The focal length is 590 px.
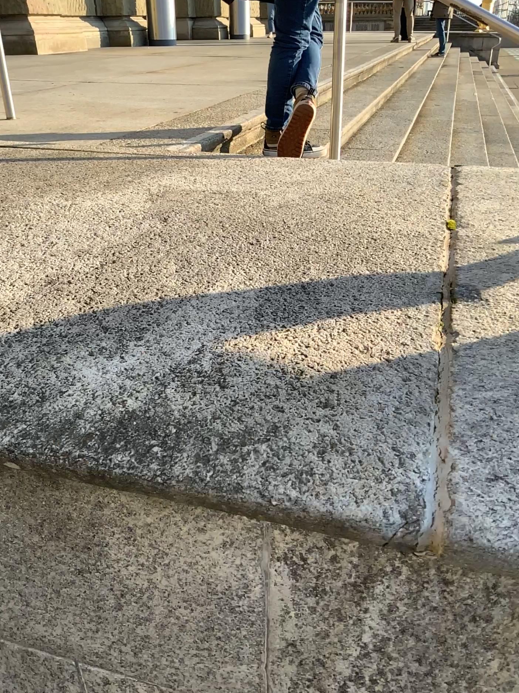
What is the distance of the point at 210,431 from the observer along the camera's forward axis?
60cm

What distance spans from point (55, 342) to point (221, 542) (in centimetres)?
33

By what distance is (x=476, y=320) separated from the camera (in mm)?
788

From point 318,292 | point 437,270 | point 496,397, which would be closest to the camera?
point 496,397

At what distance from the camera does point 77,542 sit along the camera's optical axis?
834mm

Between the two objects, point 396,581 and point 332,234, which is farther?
point 332,234

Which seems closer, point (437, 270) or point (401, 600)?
point (401, 600)

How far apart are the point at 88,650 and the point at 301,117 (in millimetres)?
2083

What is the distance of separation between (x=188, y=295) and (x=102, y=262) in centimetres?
21

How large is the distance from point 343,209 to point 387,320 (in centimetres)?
50

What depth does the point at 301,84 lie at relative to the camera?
2414 mm

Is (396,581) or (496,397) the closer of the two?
(496,397)

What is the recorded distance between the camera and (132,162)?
1.69 meters

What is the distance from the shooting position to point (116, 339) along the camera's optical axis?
0.76 meters

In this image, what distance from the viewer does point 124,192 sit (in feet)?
4.47

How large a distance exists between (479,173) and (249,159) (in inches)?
25.2

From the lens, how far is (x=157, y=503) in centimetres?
74

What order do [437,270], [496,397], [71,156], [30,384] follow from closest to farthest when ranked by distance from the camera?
[496,397]
[30,384]
[437,270]
[71,156]

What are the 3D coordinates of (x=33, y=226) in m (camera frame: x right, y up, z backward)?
(-0.45, 0.24, -1.17)

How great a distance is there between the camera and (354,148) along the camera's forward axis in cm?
348

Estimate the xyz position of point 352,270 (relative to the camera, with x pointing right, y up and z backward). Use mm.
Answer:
(147, 121, -937)

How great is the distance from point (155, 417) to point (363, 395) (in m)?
0.23

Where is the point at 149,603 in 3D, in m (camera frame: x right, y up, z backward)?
(-0.16, -0.37, -0.85)
